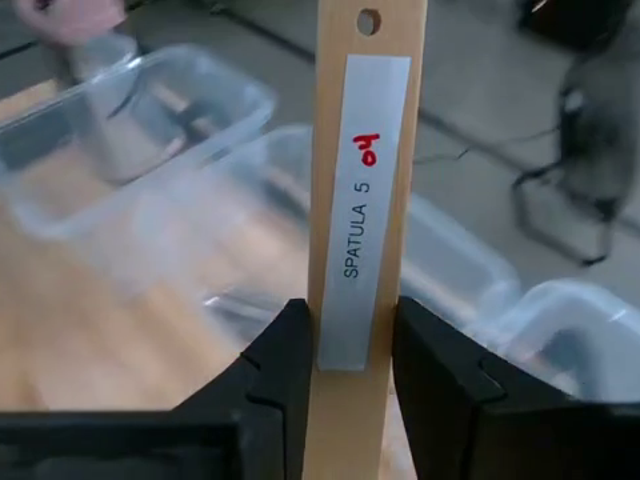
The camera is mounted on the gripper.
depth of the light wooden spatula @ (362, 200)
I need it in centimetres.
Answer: 9.7 centimetres
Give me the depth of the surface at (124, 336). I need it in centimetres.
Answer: 44.3 centimetres
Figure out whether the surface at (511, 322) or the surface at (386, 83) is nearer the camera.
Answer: the surface at (386, 83)
